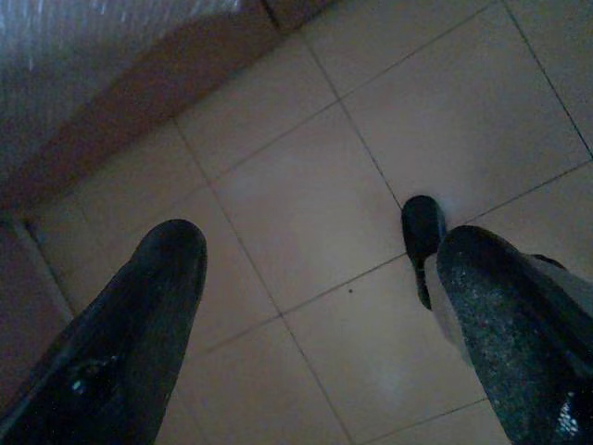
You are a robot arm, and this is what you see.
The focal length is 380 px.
- How far is the surface at (359, 221) from me, looking through this camera?
- approx. 66.6 cm
- 100 cm — is the surface at (579, 120) closer than that to the camera?
- yes
- Estimate the distance from the camera to the surface at (250, 142).
- approx. 68.9 cm
- How far does the surface at (411, 298) lie from the point of view of this shot?
- approx. 66.0 cm
